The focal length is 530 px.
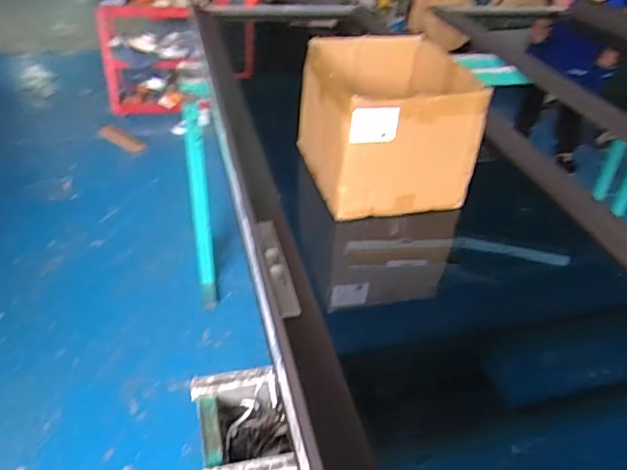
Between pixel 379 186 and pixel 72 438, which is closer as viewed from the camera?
pixel 379 186

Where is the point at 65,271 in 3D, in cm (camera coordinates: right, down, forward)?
(-105.1, 15.6, 225.6)

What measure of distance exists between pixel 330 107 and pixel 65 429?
4.320 feet

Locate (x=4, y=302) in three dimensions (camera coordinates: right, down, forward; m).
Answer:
(-1.228, 0.268, 2.113)

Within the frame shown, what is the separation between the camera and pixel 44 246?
2.39m

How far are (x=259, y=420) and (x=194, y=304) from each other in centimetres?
136.5

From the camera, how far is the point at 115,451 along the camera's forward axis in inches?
62.23

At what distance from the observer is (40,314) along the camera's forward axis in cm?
205.4

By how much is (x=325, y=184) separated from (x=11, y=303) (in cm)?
163.3

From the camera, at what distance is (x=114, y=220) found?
98.79 inches

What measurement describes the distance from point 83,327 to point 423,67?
1.53m

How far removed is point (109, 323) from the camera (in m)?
2.01

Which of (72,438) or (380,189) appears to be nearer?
(380,189)

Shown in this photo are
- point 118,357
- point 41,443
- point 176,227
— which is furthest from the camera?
point 176,227

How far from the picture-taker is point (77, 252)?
2.34m

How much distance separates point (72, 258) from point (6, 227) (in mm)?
459

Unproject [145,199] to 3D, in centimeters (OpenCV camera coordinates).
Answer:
(-83.1, -17.9, 263.8)

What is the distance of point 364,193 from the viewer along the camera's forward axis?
1.03m

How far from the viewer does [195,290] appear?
2111 mm

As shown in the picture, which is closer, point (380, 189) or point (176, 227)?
point (380, 189)

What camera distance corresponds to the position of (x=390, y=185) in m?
1.04

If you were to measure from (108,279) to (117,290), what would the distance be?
10.2cm

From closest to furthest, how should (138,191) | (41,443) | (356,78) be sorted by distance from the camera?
(356,78)
(41,443)
(138,191)
